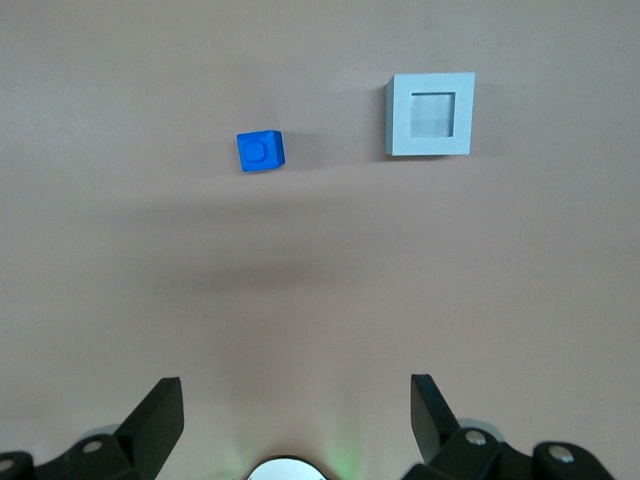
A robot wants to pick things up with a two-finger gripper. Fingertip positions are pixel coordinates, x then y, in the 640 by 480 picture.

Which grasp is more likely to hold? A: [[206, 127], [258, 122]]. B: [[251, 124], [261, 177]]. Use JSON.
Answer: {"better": "B", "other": "slips"}

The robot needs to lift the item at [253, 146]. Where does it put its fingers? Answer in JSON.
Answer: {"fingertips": [[235, 154], [286, 147]]}

